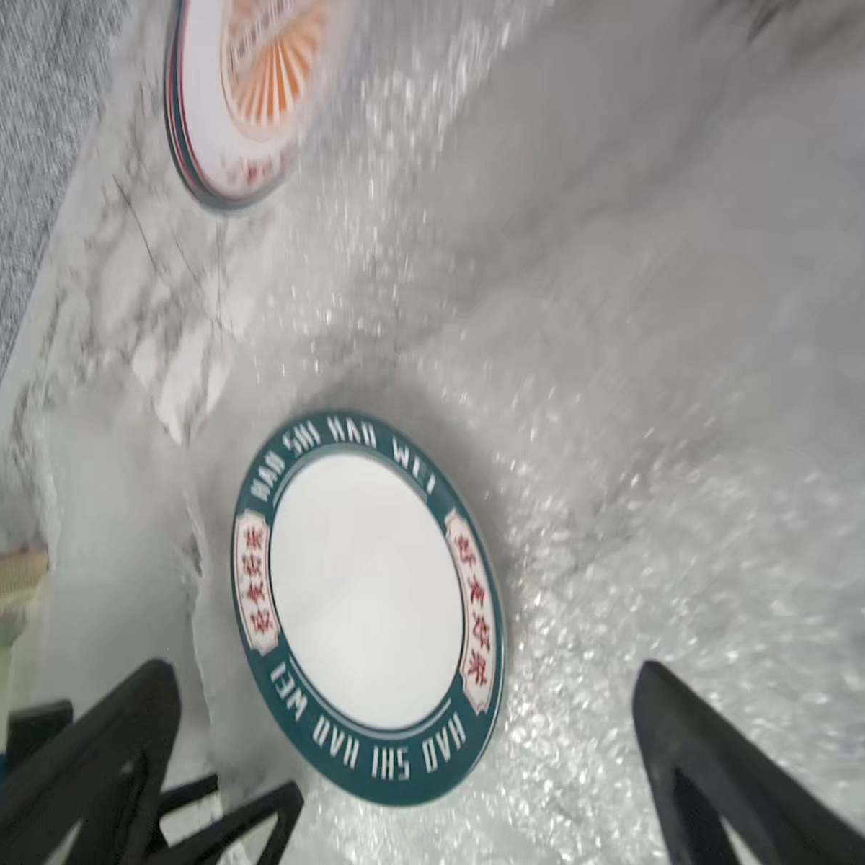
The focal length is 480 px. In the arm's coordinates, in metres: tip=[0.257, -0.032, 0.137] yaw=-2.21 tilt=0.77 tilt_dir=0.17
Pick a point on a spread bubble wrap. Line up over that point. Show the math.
Spread bubble wrap: pixel (628, 569)
Where the gripper would land: (580, 572)
Gap right in the picture ≈ 0.017 m
Gap up in the picture ≈ 0.004 m
Picture right, in the arm's axes = (cos(yaw), sin(yaw)) = (cos(-2.21), sin(-2.21)) = (-0.597, -0.803)
Picture up, in the arm's axes = (-sin(yaw), cos(yaw)) = (0.803, -0.597)
Move = gap right × picture right + gap up × picture up = 0.017 × (-0.597, -0.803) + 0.004 × (0.803, -0.597) = (-0.007, -0.016) m
Goal = tip + move = (0.257, -0.032) + (-0.007, -0.016) = (0.250, -0.048) m
Distance to move = √((-0.007)² + (-0.016)²) = 0.017 m
Lined up to begin with (within 0.02 m)? 0.017 < 0.02, so yes
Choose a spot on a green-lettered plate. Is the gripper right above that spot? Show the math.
Green-lettered plate: pixel (369, 598)
Where the gripper would land: (580, 572)
Gap right in the picture ≈ -0.112 m
Gap up in the picture ≈ -0.029 m
Picture right, in the arm's axes = (cos(yaw), sin(yaw)) = (cos(-2.21), sin(-2.21)) = (-0.597, -0.803)
Picture up, in the arm's axes = (-sin(yaw), cos(yaw)) = (0.803, -0.597)
Move = gap right × picture right + gap up × picture up = -0.112 × (-0.597, -0.803) + (-0.029) × (0.803, -0.597) = (0.044, 0.107) m
Goal = tip + move = (0.257, -0.032) + (0.044, 0.107) = (0.301, 0.075) m
Distance to move = √(0.044² + 0.107²) = 0.116 m
Lined up (within 0.02 m)? 0.116 ≥ 0.02, so no
